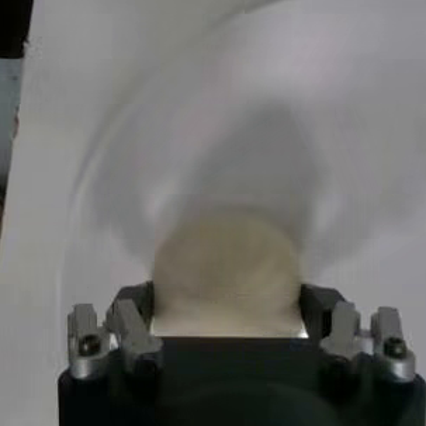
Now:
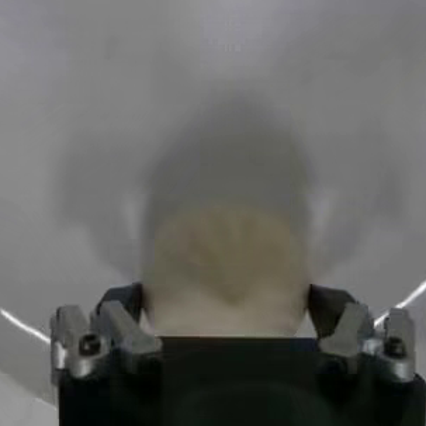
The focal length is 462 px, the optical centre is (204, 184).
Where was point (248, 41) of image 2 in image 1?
[414, 251]
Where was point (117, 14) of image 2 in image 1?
[294, 210]
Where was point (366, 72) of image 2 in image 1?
out of view
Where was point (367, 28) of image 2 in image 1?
out of view
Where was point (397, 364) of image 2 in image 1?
on the gripper
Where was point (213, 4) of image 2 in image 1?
[385, 212]
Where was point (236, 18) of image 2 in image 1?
[406, 228]
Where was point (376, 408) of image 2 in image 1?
on the gripper
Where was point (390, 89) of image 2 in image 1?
out of view
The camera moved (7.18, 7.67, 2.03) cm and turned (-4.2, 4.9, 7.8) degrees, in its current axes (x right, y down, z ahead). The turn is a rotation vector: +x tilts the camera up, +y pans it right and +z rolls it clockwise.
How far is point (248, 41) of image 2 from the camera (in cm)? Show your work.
Same point in image 1: (414, 251)
Lens distortion: small
Corrected for the turn = (414, 251) rotated by (4.2, -4.9, -7.8) degrees = (372, 190)
Disparity in y = 190 - 41 = 149 px
Pixels from centre = 190 - 184 = 6 px
Depth = (focal length · move down - pixels from centre · move ahead) / disparity = (462 · 7.67 - 6 · 2.03) / 149 = (3543.54 - 12.18) / 149 = 3531.36 / 149 = 23.7 cm
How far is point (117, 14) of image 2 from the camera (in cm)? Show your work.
Same point in image 1: (294, 210)
Lens distortion: small
Corrected for the turn = (294, 210) rotated by (4.2, -4.9, -7.8) degrees = (254, 166)
Disparity in y = 166 - 14 = 152 px
Pixels from centre = 166 - 184 = -18 px
Depth = (focal length · move down - pixels from centre · move ahead) / disparity = (462 · 7.67 - (-18) · 2.03) / 152 = (3543.54 - (-36.54)) / 152 = 3580.08 / 152 = 23.6 cm
